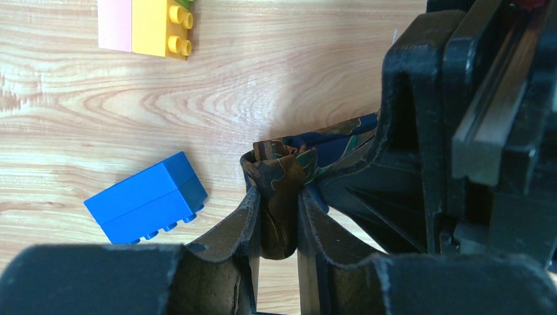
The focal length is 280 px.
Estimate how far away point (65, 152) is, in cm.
21.1
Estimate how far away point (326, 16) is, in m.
0.177
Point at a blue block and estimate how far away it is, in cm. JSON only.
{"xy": [159, 197], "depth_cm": 18.0}
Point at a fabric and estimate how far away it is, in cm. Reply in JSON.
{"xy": [287, 162], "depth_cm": 12.6}
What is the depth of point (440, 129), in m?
0.061
